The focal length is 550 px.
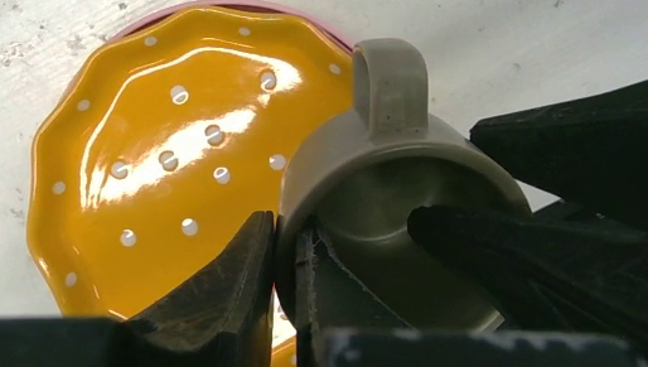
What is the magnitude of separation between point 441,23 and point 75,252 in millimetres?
241

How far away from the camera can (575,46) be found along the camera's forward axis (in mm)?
340

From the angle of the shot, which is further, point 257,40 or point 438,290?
point 257,40

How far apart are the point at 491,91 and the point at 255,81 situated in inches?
6.04

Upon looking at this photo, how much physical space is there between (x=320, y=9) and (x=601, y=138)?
8.64 inches

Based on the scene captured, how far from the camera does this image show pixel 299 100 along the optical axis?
0.27 meters

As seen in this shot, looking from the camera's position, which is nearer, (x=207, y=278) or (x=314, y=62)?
(x=207, y=278)

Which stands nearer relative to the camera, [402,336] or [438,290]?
[402,336]

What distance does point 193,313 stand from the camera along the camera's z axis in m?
0.08

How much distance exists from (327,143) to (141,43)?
6.11 inches

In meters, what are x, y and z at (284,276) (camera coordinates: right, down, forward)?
(-0.010, 0.022, 0.131)

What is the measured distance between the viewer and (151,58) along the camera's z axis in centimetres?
26.1

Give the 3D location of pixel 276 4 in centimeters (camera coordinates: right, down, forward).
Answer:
(-2.7, -10.1, 30.5)

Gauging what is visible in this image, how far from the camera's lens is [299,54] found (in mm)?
268

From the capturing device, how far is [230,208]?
280mm

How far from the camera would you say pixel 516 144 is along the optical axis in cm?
14.2

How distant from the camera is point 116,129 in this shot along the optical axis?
0.27m
